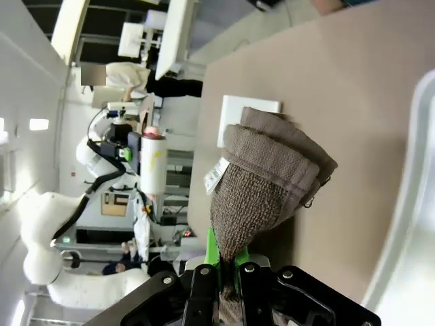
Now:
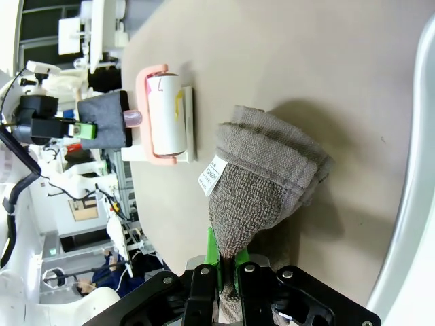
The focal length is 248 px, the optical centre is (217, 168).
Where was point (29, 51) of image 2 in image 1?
[88, 44]
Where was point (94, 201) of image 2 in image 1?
[126, 199]
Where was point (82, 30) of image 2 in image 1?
[144, 38]
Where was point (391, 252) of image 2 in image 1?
[401, 194]
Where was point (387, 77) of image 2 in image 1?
[404, 111]
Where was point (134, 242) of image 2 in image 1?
[157, 245]
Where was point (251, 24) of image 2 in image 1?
[334, 71]
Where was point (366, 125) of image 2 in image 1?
[392, 135]
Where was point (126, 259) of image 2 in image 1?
[145, 259]
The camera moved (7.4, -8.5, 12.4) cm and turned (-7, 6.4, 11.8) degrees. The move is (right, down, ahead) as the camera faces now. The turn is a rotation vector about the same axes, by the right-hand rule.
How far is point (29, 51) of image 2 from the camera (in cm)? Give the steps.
Match in image 1: (88, 44)
Lens distortion: too large to triangulate
Depth by eye ~ 369.0 cm
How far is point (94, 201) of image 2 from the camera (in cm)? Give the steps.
Match in image 1: (126, 199)
Lens distortion: too large to triangulate
Depth by eye ~ 258.5 cm
